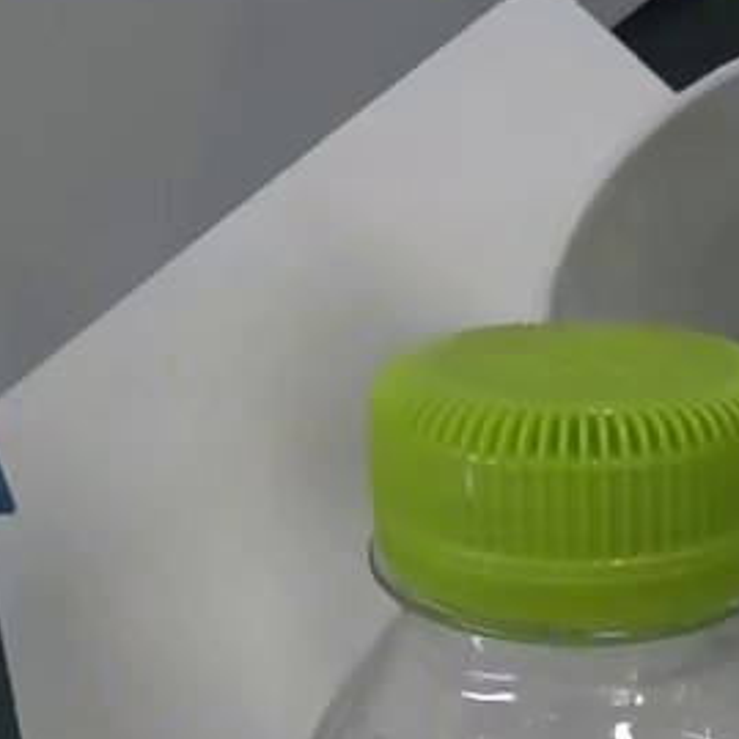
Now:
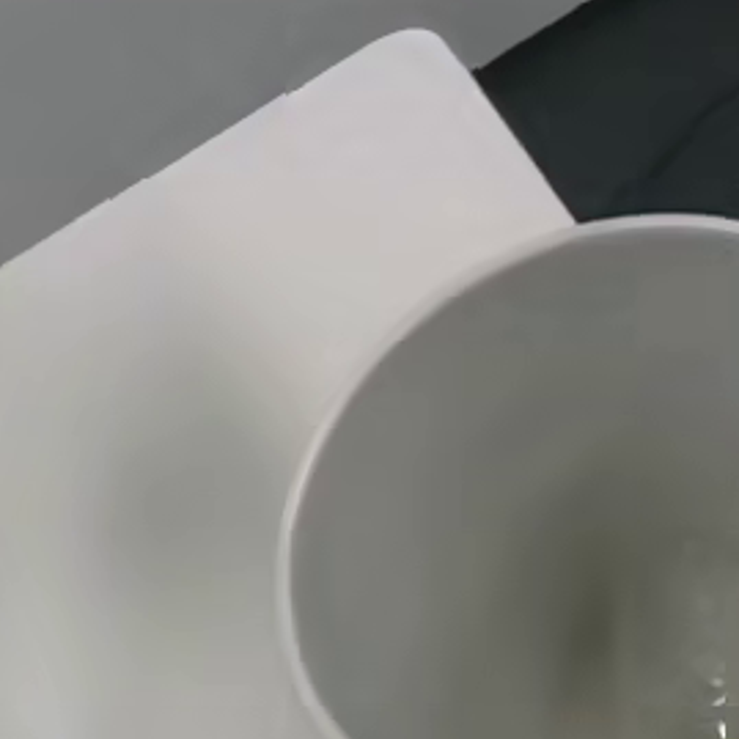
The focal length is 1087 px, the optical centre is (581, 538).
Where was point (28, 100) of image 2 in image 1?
[154, 137]
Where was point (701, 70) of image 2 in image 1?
out of view
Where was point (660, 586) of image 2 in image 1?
out of view
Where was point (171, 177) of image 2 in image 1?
[321, 150]
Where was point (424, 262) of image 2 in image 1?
[573, 187]
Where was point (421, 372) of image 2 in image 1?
[637, 198]
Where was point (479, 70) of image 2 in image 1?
hidden
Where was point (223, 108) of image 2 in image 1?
[330, 126]
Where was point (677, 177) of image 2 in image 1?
out of view
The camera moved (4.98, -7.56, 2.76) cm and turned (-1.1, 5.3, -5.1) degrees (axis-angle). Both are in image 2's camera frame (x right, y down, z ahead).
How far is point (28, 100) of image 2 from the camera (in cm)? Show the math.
In image 1: (154, 137)
Lens distortion: too large to triangulate
Estimated depth ≈ 151.6 cm
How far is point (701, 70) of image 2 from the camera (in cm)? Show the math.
In image 1: out of view, so can't triangulate
Estimated depth ≈ 172.5 cm
